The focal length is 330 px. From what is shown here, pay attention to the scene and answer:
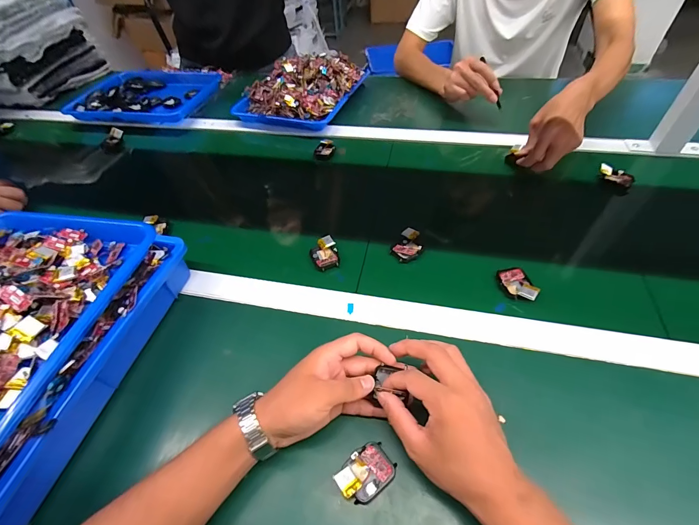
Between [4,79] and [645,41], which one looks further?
[645,41]

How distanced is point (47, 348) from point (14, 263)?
133 millimetres

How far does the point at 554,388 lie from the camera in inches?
14.15

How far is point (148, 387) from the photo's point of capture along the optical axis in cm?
40.3

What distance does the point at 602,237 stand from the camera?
2.531 ft

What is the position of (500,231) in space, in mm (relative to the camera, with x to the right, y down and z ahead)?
(476, -98, 1053)

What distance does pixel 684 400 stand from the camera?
0.332 metres

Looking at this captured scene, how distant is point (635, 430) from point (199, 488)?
1.300ft

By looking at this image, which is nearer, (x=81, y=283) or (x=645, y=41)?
(x=81, y=283)

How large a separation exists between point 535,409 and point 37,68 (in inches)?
50.06

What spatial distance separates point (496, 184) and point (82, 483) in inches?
42.98

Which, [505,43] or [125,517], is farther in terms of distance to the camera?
[505,43]

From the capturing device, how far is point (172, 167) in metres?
1.164

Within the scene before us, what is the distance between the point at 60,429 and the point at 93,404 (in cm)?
4.0

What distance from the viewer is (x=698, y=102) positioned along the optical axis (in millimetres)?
526

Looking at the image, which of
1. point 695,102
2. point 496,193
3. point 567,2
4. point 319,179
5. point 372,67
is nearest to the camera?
point 695,102

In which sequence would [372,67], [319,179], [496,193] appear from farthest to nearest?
1. [372,67]
2. [319,179]
3. [496,193]

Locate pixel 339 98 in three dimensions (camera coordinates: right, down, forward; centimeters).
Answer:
(-2.2, -36.9, 75.4)

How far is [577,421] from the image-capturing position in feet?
1.105

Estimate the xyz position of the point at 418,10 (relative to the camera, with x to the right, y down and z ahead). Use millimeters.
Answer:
(169, -620, 826)

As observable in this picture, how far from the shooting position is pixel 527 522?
0.782 ft

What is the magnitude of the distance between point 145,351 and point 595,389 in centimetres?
51.0

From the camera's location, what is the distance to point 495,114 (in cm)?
97.3
